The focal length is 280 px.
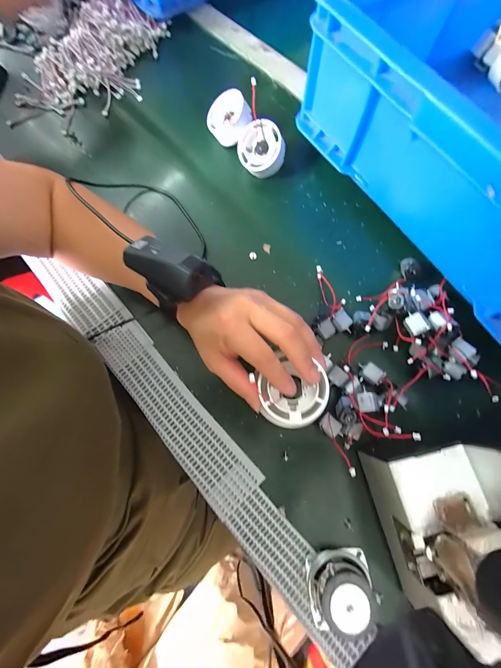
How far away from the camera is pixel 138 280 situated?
292mm

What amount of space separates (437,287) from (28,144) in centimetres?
57.6

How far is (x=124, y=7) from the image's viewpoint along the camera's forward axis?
1.376 ft

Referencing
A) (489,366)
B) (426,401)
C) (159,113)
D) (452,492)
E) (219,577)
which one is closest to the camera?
(452,492)

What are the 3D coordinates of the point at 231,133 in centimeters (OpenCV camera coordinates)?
(-2.5, -25.8, 36.1)

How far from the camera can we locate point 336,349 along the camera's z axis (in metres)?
0.319

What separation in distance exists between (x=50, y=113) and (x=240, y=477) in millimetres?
553

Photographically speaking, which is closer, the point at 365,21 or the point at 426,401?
the point at 365,21

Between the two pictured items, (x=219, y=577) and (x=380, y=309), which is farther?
(x=219, y=577)

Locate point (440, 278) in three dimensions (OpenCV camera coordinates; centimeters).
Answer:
(20.1, -5.9, 29.6)

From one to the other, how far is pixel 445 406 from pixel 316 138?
1.143 feet

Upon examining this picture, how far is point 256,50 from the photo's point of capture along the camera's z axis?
1.414 ft

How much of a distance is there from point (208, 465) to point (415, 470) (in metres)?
0.181

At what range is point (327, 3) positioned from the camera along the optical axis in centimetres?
23.5

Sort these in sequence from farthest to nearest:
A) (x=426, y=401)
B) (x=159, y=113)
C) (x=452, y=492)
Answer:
(x=159, y=113) → (x=426, y=401) → (x=452, y=492)

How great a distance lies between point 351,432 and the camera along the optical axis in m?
0.270

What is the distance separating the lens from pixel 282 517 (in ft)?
0.875

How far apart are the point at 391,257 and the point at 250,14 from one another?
26.29 inches

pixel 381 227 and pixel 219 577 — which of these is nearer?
pixel 381 227

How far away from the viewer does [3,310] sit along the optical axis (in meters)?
0.190

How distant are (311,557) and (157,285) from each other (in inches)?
10.93

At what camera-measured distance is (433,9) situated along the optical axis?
1.108ft

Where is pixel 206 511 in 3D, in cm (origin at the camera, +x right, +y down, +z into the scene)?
(-6.0, 24.5, 38.7)
